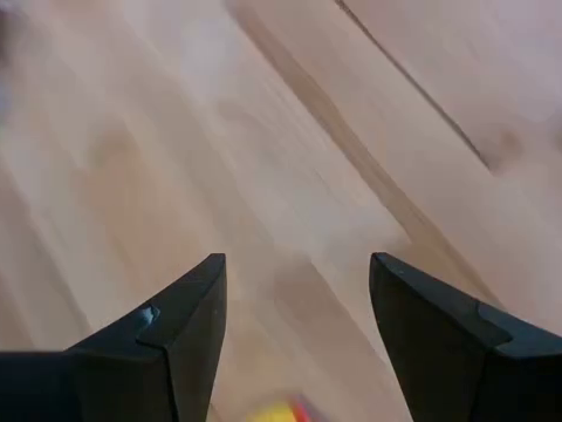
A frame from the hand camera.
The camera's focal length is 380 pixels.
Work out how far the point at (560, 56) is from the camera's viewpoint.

0.159 m

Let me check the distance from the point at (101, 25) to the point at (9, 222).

0.143 m

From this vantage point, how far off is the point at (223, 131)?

0.206 m

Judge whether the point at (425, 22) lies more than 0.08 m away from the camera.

yes

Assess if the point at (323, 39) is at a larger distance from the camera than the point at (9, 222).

no

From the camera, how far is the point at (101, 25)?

0.236 m

